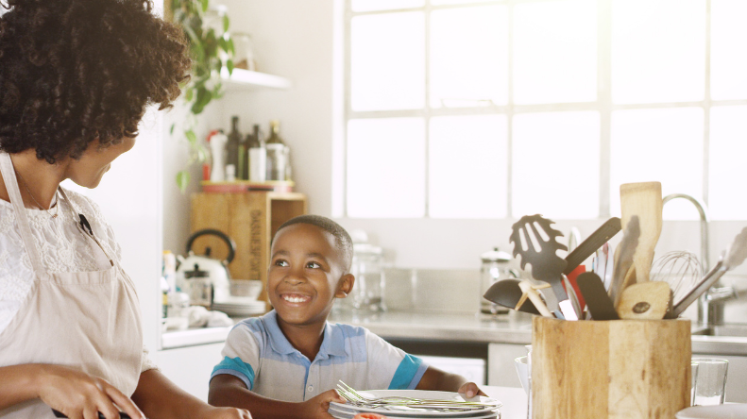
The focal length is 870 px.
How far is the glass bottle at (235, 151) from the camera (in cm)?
372.3
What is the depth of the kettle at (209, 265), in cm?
317.2
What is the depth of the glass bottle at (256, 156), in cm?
359.4
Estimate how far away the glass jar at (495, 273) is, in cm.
317.2
